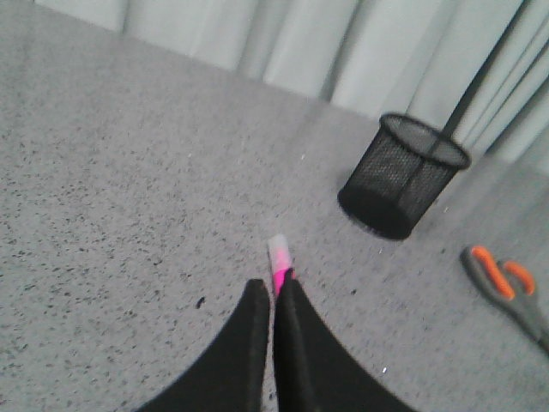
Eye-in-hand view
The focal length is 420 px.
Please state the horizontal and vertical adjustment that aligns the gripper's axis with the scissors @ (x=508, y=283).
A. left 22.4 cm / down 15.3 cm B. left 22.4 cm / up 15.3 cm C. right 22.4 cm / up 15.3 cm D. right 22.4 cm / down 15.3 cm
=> D.
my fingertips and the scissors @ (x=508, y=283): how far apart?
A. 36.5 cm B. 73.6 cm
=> A.
